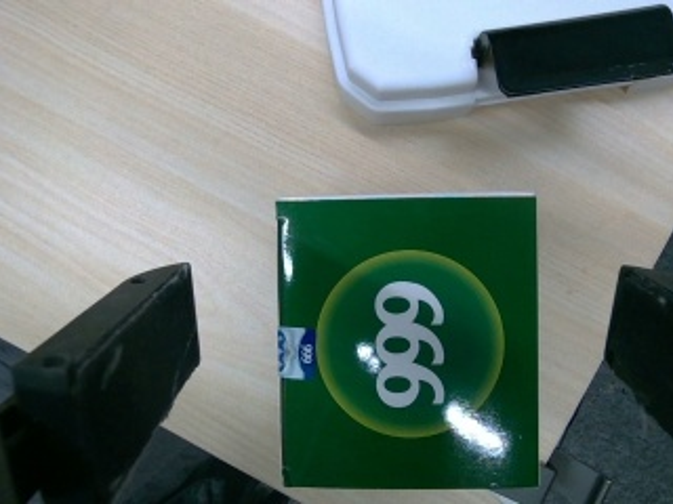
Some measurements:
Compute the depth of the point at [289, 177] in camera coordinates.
Its depth is about 21.0 centimeters.
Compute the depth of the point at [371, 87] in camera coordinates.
Its depth is about 18.1 centimeters.
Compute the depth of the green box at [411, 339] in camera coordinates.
Its depth is about 12.9 centimeters.
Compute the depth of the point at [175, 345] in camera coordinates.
Its depth is about 8.8 centimeters.
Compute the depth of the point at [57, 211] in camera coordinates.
Its depth is about 22.2 centimeters.
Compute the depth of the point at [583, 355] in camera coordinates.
Its depth is about 19.8 centimeters.
